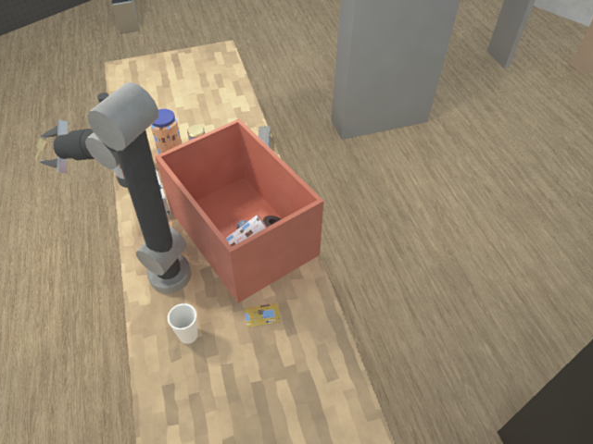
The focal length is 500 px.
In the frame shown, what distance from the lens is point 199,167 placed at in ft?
4.568

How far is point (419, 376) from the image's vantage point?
1790mm

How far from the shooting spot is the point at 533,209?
2.289m

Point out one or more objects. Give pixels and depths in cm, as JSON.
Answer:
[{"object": "card", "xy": [262, 314], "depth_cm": 123.5}, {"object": "jar", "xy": [166, 130], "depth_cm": 149.4}, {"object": "cup", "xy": [182, 320], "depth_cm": 118.4}]

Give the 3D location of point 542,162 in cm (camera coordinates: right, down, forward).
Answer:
(117.6, -28.7, 248.2)

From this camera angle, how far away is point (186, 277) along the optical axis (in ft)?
4.158

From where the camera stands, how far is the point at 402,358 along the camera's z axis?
1.830 meters

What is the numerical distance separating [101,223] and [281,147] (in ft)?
3.129

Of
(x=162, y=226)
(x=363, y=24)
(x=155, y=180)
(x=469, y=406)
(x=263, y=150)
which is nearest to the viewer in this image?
(x=155, y=180)

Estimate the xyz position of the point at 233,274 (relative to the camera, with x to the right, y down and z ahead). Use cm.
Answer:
(-14.9, 12.2, 115.6)

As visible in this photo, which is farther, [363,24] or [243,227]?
[363,24]

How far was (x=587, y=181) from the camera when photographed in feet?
7.876

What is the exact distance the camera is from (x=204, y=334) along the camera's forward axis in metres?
1.200

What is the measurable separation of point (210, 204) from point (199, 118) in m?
0.411

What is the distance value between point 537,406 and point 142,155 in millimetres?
1243

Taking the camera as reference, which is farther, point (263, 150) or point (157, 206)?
point (263, 150)

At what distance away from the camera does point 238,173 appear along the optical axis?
1510 mm

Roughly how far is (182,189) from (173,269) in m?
0.206
